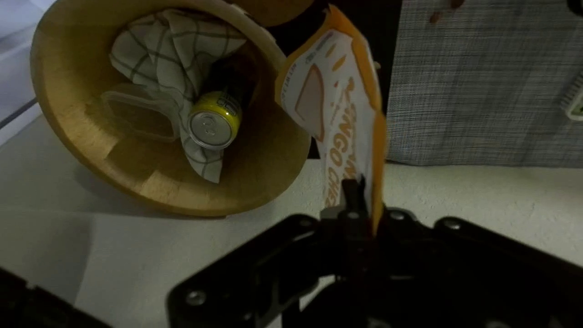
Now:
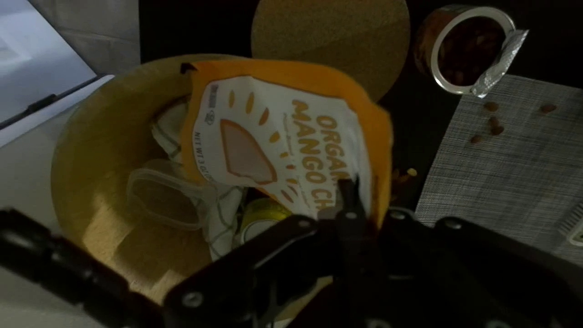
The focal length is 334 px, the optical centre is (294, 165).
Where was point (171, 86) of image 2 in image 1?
[101, 15]
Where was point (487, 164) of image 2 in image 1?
[456, 43]
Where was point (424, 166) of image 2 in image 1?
[387, 61]
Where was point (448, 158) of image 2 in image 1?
[411, 44]
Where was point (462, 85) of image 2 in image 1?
out of view
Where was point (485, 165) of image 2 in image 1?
[454, 45]
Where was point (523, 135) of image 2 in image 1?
[492, 2]
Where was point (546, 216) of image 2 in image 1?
[541, 93]
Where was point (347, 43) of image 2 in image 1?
out of view
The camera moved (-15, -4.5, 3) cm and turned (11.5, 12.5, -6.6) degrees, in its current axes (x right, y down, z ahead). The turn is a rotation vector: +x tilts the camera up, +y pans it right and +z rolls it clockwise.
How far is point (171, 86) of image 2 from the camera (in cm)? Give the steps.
Same point in image 1: (101, 15)
Lens distortion: small
Without the rotation = (101, 15) rotated by (-11.5, -12.5, 6.6) degrees = (27, 47)
Disparity in x = 27 - 171 = -144 px
Pixels from centre = 27 - 294 = -267 px
Depth = (focal length × move right - pixels from centre × move ahead) / disparity = (334 × (-15) - (-267) × 3) / (-144) = (-5010 - (-801)) / (-144) = -4209 / (-144) = 29.2 cm
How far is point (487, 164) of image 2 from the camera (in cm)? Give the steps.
Same point in image 1: (456, 43)
Lens distortion: small
Without the rotation = (456, 43) rotated by (-11.5, -12.5, 6.6) degrees = (376, 134)
Disparity in x = 376 - 487 = -111 px
Pixels from centre = 376 - 294 = 82 px
Depth = (focal length × move right - pixels from centre × move ahead) / disparity = (334 × (-15) - 82 × 3) / (-111) = (-5010 - 246) / (-111) = -5256 / (-111) = 47.4 cm
